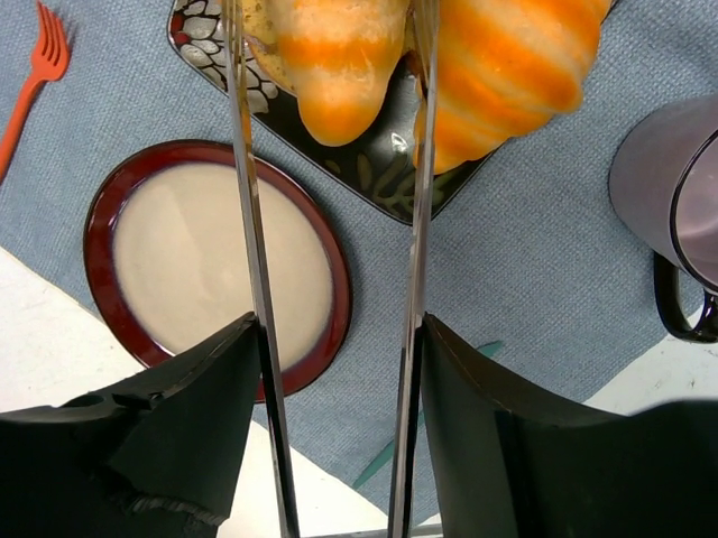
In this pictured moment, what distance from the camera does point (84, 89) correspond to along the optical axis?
293mm

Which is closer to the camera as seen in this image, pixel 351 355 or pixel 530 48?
pixel 530 48

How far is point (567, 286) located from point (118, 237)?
0.321 meters

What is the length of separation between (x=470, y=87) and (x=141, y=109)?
0.218m

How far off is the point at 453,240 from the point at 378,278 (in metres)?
0.059

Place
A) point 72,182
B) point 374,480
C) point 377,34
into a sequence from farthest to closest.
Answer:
point 374,480 → point 72,182 → point 377,34

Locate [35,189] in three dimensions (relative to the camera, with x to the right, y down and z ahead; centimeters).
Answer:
(-24.6, -6.5, 33.0)

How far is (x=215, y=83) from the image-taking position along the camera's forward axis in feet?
0.849

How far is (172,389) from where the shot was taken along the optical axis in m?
0.084

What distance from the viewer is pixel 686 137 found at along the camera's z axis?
0.622 feet

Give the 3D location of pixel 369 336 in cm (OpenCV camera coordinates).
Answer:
(0.8, 4.6, 33.0)

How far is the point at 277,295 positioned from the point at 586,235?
0.213 m

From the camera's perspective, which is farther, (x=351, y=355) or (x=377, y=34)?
(x=351, y=355)

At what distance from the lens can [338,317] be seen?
1.032 ft

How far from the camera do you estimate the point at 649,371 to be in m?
0.309

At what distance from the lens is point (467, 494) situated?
8.5cm

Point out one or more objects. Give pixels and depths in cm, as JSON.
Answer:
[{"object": "orange fork", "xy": [39, 67], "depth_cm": 29.1}, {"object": "red-rimmed plate", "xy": [99, 240], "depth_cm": 32.1}, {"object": "darker orange-brown roll", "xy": [511, 67], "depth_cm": 18.9}, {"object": "blue cloth", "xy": [527, 258], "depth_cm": 28.6}, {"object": "dark patterned dish", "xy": [370, 157], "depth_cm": 26.7}, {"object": "purple mug", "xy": [662, 191], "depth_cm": 19.3}]

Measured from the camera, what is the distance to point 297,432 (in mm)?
377
